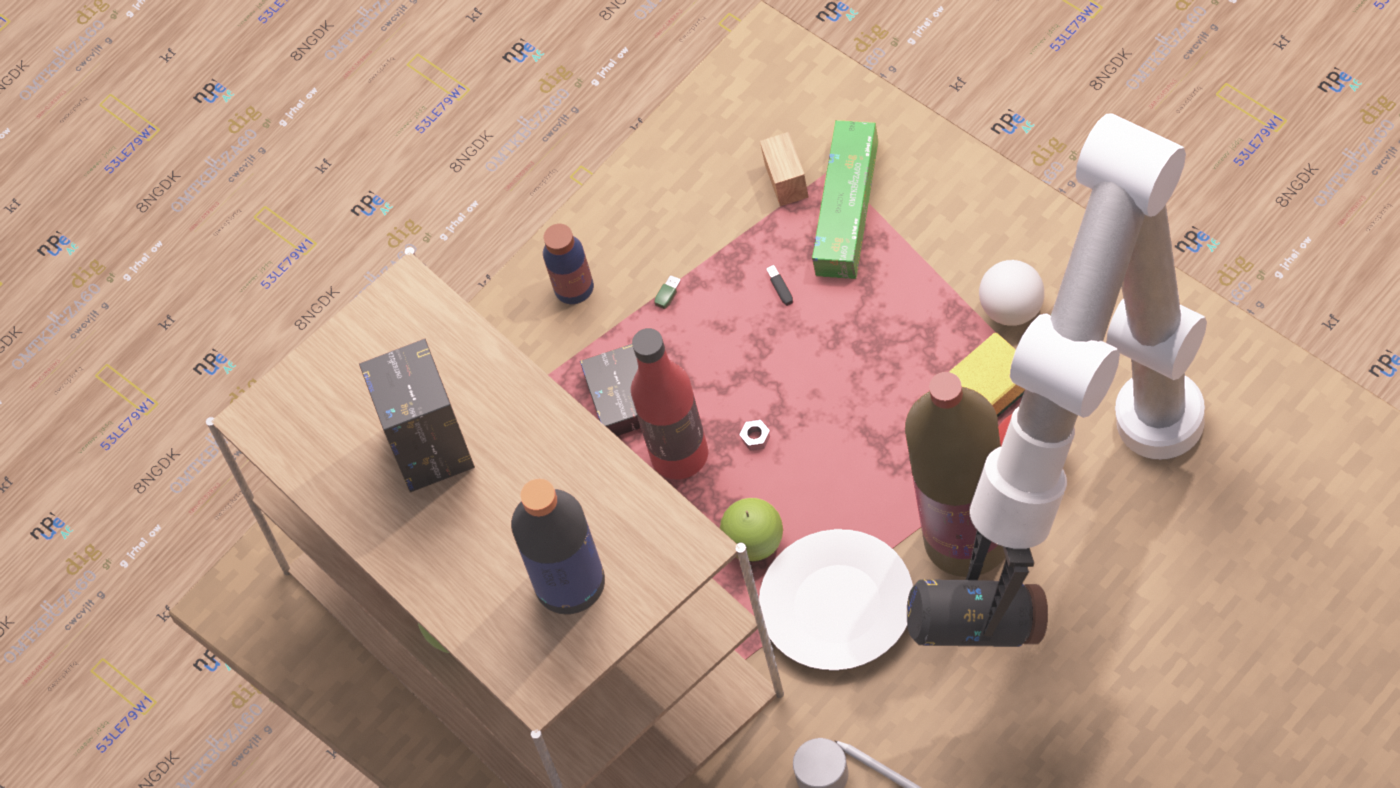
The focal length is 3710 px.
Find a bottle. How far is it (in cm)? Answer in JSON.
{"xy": [666, 409], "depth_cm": 364.1}
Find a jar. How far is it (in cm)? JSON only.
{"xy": [968, 613], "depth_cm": 343.9}
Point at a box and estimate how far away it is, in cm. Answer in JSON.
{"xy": [416, 415], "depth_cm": 332.5}
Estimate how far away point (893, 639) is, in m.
3.629
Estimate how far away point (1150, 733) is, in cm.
356.5
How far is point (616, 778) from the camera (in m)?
3.606
